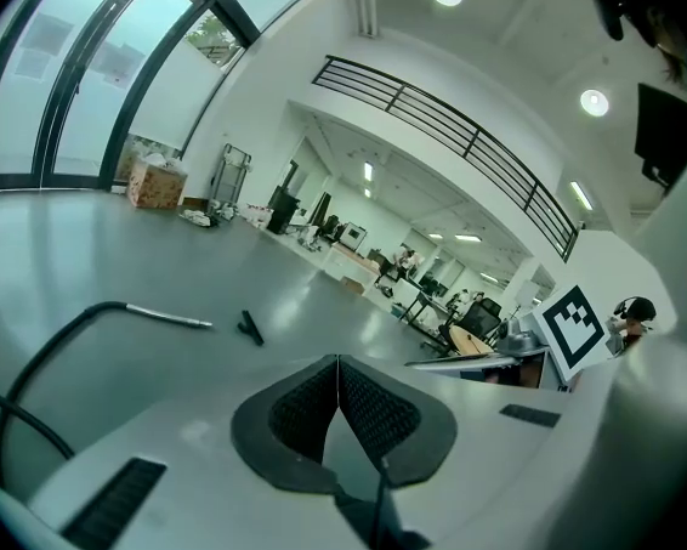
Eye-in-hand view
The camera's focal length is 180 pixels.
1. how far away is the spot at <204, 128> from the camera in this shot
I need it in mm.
1600 mm
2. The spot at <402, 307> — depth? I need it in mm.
4581 mm
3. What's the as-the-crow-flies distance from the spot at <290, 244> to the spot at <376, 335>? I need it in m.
3.201 m
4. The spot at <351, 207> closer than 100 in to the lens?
No
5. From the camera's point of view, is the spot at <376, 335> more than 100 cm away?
Yes
